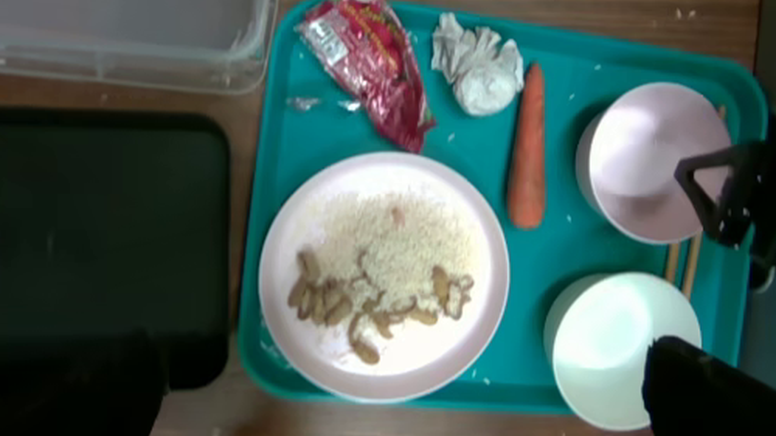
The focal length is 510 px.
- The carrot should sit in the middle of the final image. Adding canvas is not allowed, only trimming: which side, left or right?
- left
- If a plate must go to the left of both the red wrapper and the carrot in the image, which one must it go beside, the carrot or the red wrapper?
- the red wrapper
